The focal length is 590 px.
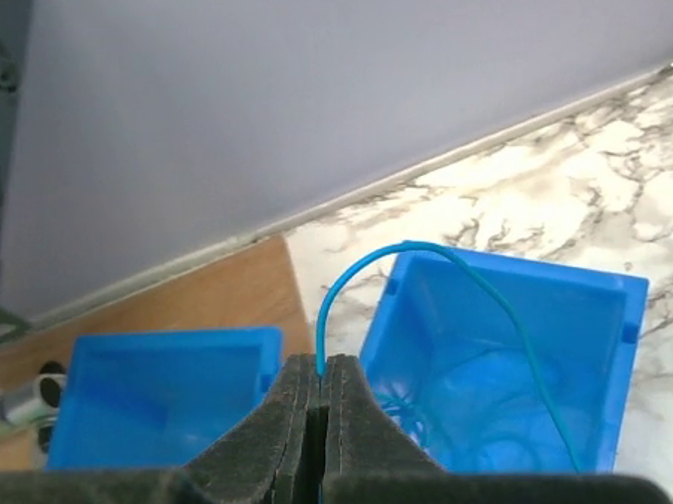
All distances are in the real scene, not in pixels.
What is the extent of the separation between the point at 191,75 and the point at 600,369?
0.373 metres

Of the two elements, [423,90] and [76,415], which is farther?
[423,90]

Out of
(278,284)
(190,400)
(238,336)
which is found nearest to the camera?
(238,336)

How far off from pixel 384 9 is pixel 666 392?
34.6 cm

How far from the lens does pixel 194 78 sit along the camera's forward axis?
46.2cm

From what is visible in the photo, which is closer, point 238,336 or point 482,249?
point 238,336

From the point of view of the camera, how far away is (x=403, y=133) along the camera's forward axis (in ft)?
1.807

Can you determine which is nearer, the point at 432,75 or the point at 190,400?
the point at 190,400

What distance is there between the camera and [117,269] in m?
0.598

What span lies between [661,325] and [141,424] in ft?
1.307

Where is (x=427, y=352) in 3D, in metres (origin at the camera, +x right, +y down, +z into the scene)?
(0.070, 0.078, 0.446)

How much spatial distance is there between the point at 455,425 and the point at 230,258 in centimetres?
27.3

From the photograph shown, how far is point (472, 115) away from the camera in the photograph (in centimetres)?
55.4

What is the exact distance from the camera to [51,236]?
54.7 cm

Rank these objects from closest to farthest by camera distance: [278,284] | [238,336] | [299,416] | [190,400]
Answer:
[299,416]
[238,336]
[190,400]
[278,284]

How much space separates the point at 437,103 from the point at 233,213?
219 millimetres

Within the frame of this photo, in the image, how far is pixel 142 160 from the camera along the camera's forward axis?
0.507 metres

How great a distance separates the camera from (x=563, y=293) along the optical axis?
13.86 inches

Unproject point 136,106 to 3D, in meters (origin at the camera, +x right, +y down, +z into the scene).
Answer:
(-0.156, -0.113, 0.468)

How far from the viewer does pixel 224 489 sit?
68 millimetres

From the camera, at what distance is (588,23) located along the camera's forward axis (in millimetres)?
504

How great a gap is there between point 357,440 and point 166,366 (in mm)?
344

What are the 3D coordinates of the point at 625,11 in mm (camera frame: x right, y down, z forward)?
(246, -205, 504)
